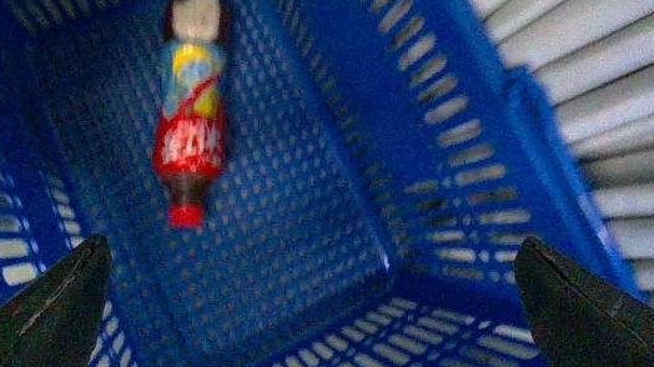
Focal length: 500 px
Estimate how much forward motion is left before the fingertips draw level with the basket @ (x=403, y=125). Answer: Around 27.1 cm
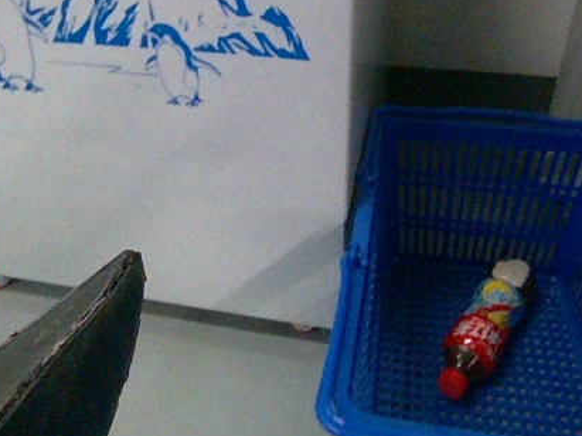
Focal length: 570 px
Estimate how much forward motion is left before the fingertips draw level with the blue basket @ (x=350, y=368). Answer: Around 21.7 cm
